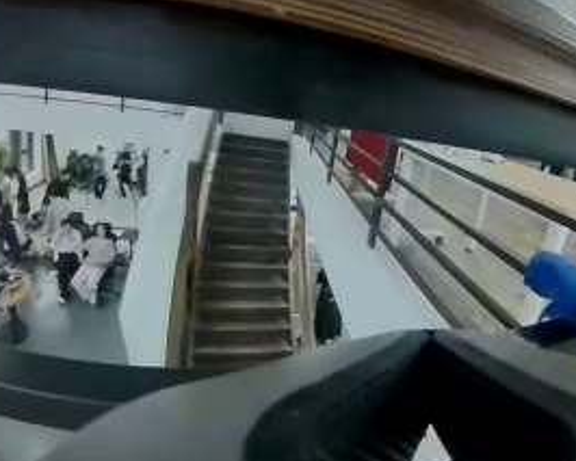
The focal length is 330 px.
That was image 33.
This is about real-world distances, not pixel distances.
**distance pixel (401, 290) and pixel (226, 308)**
About 10.3 feet apart.

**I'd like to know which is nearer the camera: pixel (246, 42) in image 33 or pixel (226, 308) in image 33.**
Looks like pixel (246, 42) in image 33.

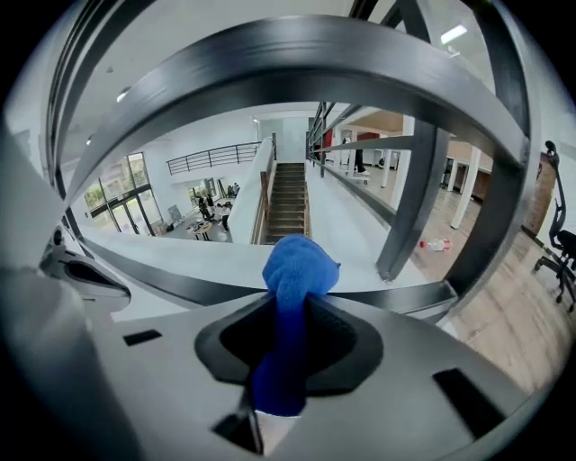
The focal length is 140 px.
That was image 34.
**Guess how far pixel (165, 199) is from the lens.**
19.6 feet from the camera.

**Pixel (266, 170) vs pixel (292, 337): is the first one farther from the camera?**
Yes

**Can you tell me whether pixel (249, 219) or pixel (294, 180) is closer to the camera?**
That's pixel (249, 219).

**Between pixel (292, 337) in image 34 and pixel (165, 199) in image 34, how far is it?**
About 30.4 feet.

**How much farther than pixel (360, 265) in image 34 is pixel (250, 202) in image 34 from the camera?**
Estimated 9.5 feet.

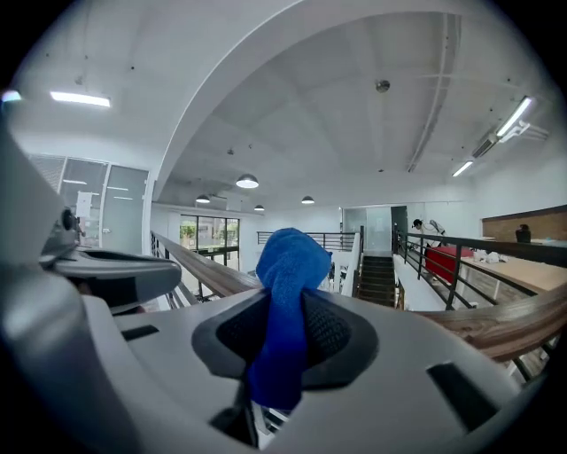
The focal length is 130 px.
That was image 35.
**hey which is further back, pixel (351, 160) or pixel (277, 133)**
Farther: pixel (351, 160)

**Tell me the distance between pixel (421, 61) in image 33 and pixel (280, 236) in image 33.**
Just about 15.7 feet.

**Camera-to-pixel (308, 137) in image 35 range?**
Close to 10.8 feet.

